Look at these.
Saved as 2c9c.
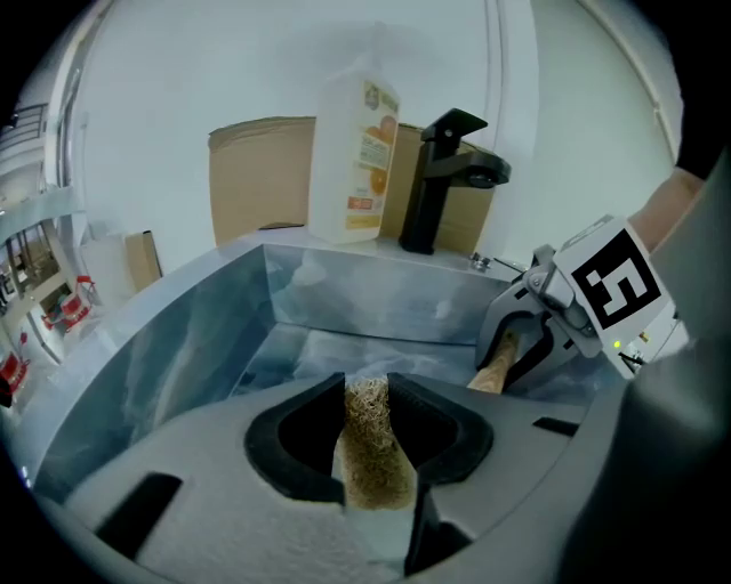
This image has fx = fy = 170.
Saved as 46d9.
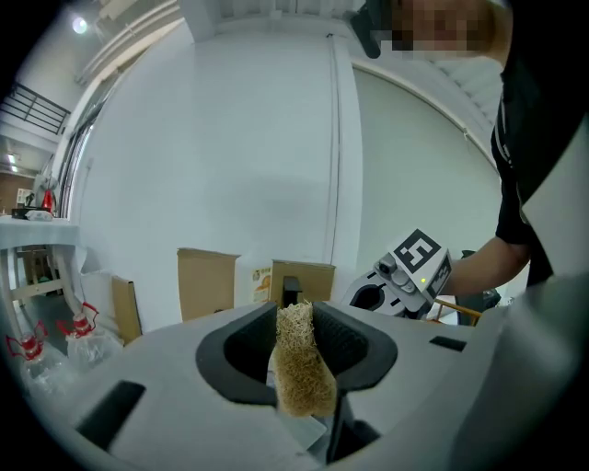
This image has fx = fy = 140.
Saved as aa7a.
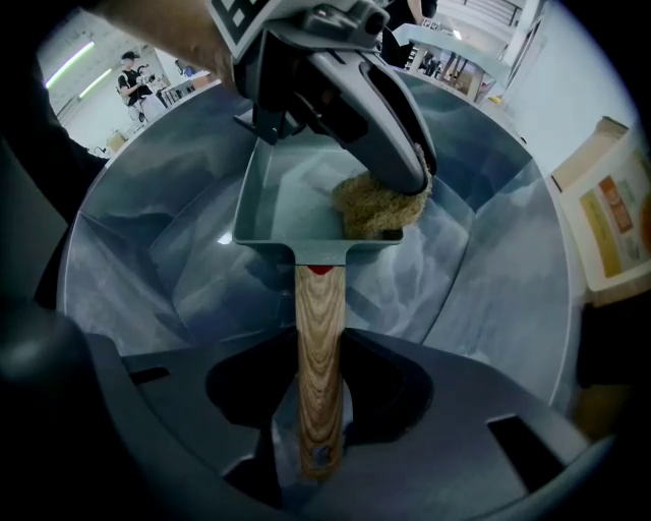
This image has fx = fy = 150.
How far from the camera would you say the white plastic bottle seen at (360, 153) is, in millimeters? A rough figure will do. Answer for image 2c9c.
162

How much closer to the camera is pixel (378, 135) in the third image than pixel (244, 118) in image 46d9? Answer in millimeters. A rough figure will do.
432

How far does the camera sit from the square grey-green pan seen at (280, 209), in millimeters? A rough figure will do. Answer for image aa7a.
177

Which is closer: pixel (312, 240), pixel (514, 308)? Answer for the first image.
pixel (514, 308)

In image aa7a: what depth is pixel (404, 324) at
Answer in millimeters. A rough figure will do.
142

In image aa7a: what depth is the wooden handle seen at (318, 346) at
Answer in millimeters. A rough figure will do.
97

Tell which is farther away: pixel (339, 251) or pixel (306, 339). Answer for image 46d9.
pixel (339, 251)

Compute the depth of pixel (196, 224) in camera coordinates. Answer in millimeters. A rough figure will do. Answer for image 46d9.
481

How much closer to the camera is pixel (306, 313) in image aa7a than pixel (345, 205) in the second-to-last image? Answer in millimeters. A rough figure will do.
392

